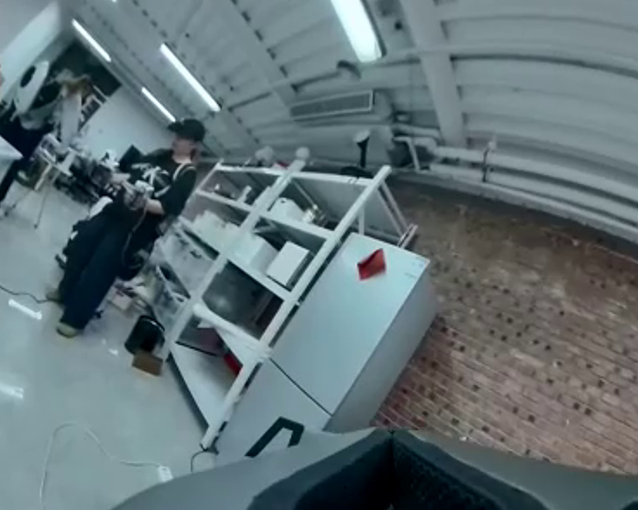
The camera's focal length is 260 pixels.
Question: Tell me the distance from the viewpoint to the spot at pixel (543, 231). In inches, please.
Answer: Estimated at 57.8 inches.

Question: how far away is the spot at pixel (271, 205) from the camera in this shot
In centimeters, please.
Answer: About 232.3 centimeters from the camera.

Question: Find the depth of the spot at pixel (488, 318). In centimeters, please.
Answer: That's 139.1 centimeters.

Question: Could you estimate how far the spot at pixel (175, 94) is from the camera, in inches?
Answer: Its depth is about 181.7 inches.

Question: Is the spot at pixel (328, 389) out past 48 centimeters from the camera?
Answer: Yes.

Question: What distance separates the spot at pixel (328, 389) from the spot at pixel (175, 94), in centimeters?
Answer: Roughly 577.7 centimeters in a straight line.

